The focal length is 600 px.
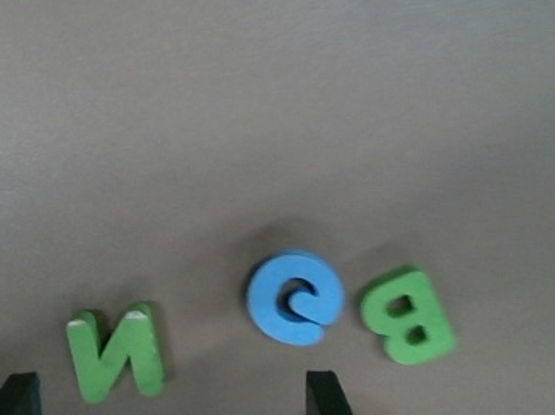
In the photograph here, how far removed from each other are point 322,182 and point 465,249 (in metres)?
0.054

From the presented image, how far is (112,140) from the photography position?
20.0 cm

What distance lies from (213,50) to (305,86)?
0.033 m

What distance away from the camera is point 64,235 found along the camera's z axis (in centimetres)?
20.7

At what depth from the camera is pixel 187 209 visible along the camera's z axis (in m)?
0.207

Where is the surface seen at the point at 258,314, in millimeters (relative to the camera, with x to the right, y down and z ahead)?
(-7, 37, 209)

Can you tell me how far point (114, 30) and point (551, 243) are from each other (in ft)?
0.538

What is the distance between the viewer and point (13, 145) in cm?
19.9

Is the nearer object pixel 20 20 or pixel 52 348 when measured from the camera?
pixel 20 20

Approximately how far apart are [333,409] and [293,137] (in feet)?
0.316

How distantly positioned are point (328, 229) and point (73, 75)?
3.99 inches

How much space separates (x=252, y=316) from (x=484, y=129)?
0.326 feet

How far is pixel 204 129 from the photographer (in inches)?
7.92

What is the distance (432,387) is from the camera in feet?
0.739

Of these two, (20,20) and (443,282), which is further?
(443,282)

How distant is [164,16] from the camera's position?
0.192m

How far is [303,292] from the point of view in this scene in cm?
20.8

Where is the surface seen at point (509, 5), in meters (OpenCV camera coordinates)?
(0.074, -0.065, 0.197)

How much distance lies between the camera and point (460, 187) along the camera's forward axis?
0.210 metres

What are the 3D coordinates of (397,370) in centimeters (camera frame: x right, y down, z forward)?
(4.2, 5.8, 22.3)
